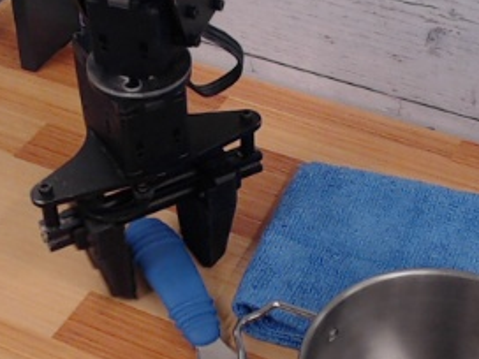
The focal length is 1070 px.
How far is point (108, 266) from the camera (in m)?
0.45
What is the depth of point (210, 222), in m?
0.47
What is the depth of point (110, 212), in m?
0.44
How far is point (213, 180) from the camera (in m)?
0.45
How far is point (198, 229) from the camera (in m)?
0.49
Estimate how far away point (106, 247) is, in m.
0.44
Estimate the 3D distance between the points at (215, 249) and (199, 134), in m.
0.06
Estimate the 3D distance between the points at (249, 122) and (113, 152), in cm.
6.0
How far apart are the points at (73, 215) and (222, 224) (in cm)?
6.8
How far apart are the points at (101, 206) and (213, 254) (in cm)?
6.6
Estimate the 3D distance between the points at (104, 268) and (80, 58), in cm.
8.7
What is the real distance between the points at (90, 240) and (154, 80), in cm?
7.9
